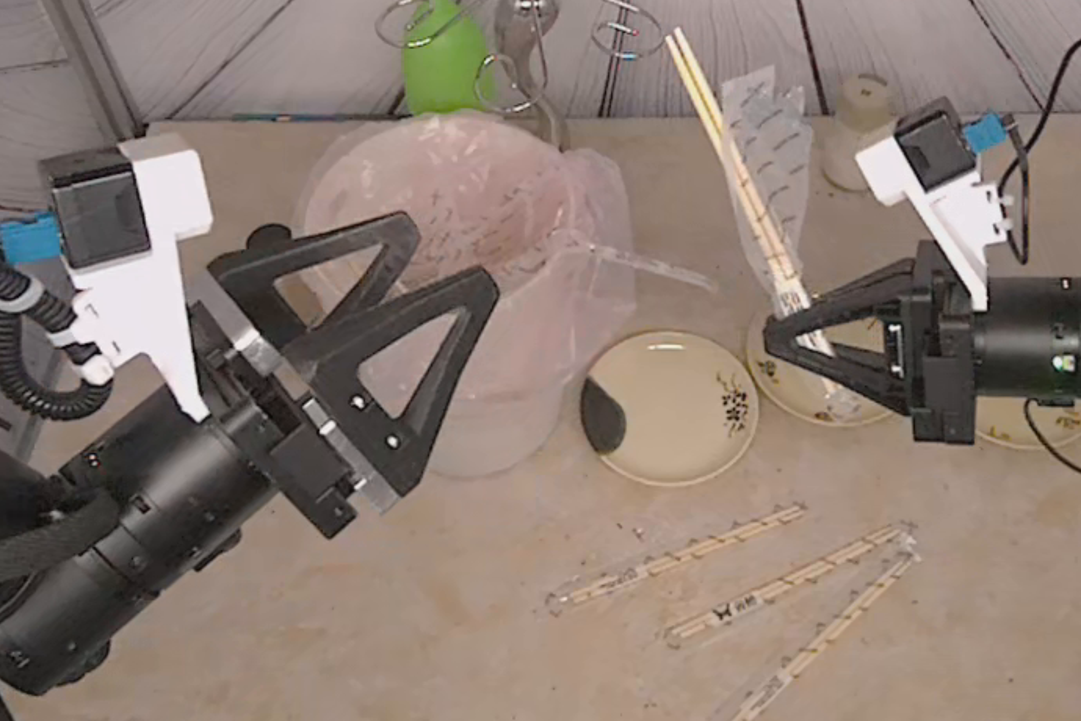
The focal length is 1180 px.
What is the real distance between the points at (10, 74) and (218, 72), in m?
0.21
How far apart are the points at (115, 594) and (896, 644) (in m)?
0.65
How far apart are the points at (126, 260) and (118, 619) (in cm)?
12.3
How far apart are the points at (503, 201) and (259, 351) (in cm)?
45.3
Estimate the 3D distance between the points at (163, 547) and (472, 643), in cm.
53.7
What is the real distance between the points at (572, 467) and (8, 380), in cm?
63.0
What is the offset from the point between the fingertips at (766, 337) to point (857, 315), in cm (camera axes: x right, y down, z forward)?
3.9, -1.4, -3.3
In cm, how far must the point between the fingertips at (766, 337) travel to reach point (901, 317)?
7.5
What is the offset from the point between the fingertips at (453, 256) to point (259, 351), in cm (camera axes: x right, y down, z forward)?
-6.0, 3.1, -4.7
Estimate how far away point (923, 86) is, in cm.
125.6
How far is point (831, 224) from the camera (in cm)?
116.7
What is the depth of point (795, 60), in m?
1.22
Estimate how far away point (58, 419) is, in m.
0.40
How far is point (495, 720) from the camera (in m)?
0.85
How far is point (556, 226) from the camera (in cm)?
83.4
